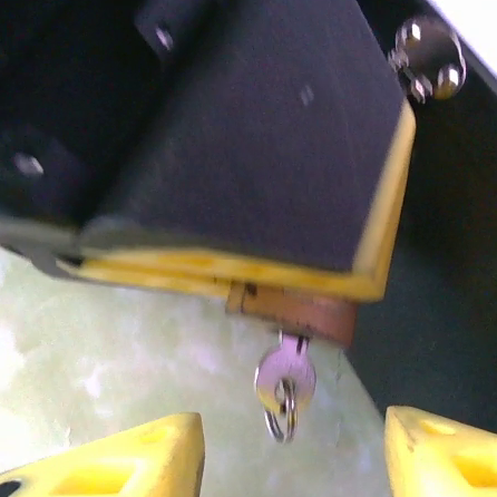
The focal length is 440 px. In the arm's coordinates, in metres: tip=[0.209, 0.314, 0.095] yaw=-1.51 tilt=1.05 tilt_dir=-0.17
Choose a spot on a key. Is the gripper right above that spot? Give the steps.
Key: pixel (286, 377)
Going straight down, the gripper lands at: (294, 430)
Gap right in the image ≈ -0.003 m
Gap up in the image ≈ 0.009 m
Image right, in the arm's axes = (cos(yaw), sin(yaw)) = (cos(-1.51), sin(-1.51)) = (0.061, -0.998)
Image up, in the arm's axes = (-sin(yaw), cos(yaw)) = (0.998, 0.061)
Move = gap right × image right + gap up × image up = -0.003 × (0.061, -0.998) + 0.009 × (0.998, 0.061) = (0.009, 0.004) m
Target = tip + move = (0.209, 0.314) + (0.009, 0.004) = (0.218, 0.318) m
Distance to move = √(0.009² + 0.004²) = 0.010 m
Lined up (within 0.02 m)? 0.010 < 0.02, so yes
